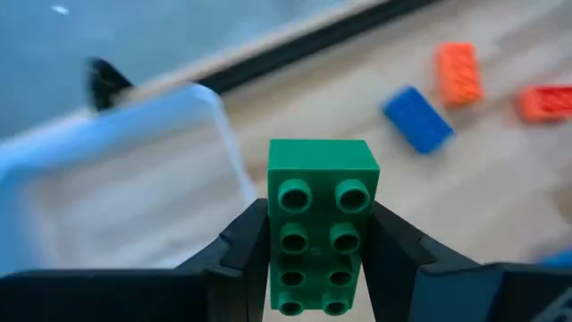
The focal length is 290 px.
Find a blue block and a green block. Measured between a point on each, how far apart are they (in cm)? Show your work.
Blue block: pixel (425, 130), depth: about 28.1 cm
Green block: pixel (323, 170), depth: about 7.9 cm
Gap across the image: about 13.0 cm
Depth gap = 28.1 - 7.9 = 20.2 cm
Total distance = sqrt(gap across the image^2 + depth gap^2) = sqrt(13.0^2 + 20.2^2) = 24.0 cm
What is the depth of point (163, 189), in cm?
27.2
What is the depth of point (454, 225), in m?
0.281
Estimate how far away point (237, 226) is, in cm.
8.0
